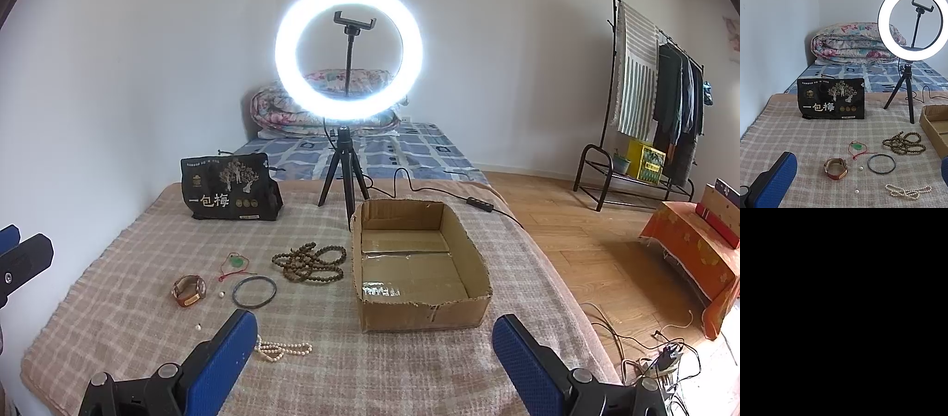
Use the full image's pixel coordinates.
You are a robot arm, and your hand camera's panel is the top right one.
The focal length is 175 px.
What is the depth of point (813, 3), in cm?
135.3
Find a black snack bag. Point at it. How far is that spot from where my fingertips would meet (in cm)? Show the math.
Where the fingertips would meet: pixel (866, 150), depth ≈ 13.1 cm
Black snack bag: pixel (832, 102), depth ≈ 59.5 cm
Forward = object depth - fingertip depth = 59.5 - 13.1 = 46.4 cm
Right of the fingertips ≈ -12.1 cm
Down from the fingertips ≈ -4.1 cm
Straight-line distance = √(forward² + right² + down²) = √(46.4² + (-12.1)² + (-4.1)²) = 48.1 cm
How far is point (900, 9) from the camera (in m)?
1.637
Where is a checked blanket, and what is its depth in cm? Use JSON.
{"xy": [815, 141], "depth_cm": 49.7}
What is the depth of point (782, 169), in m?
0.088
